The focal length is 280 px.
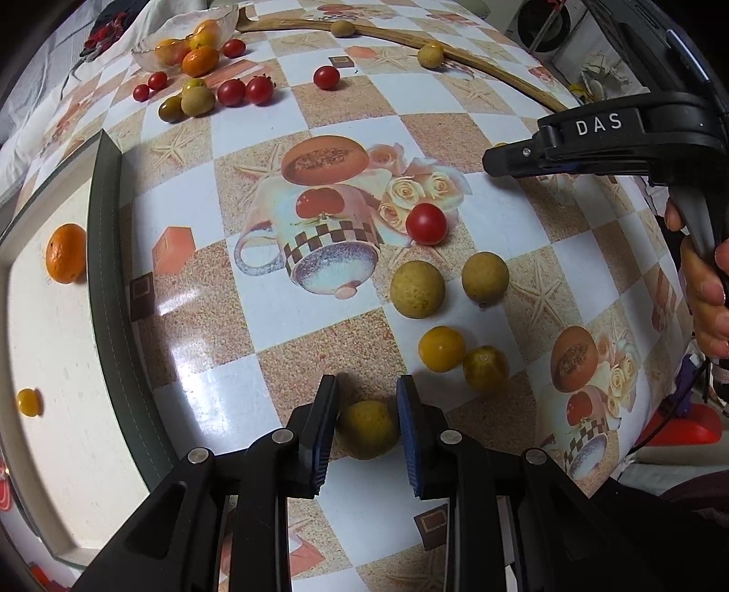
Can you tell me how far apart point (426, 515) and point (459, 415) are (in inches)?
2.29

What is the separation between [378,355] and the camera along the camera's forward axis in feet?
0.44

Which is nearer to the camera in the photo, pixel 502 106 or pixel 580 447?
pixel 580 447

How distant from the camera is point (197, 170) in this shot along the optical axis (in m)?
0.14

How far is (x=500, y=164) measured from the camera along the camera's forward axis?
0.14m

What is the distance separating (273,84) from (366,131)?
0.275 feet

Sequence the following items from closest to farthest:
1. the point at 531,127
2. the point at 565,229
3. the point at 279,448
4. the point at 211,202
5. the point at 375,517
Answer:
the point at 279,448 < the point at 375,517 < the point at 211,202 < the point at 565,229 < the point at 531,127

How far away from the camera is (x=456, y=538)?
0.148 feet

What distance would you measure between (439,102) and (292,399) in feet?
0.79

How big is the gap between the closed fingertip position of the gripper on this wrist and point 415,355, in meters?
0.03

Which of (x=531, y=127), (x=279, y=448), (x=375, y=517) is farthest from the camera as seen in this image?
(x=531, y=127)

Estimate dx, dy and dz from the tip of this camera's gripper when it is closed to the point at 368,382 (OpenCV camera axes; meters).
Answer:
(0.001, -0.001, 0.000)

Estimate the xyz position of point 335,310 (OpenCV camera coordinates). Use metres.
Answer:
(-0.015, 0.000, 0.136)

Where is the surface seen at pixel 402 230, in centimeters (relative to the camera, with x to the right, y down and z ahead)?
(1.9, -4.4, 14.9)

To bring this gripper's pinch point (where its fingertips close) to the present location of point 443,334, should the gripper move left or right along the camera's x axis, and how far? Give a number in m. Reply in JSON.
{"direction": "right", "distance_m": 0.035}

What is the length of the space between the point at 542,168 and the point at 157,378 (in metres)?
0.24

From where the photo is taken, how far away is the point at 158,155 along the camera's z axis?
0.460 ft

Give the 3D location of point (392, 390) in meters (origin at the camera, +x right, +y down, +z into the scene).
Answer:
(0.012, 0.038, 0.132)

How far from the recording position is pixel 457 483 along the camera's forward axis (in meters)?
0.06

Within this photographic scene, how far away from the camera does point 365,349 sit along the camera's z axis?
0.13 meters

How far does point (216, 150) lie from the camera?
0.15 meters

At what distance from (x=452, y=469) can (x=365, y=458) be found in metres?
0.05

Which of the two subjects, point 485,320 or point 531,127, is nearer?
point 485,320

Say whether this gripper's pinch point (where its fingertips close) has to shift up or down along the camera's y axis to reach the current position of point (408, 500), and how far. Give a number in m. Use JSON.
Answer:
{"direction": "down", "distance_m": 0.061}

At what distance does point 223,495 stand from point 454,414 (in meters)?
0.11

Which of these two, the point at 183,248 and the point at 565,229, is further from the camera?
the point at 565,229

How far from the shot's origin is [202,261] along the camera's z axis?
0.430 feet
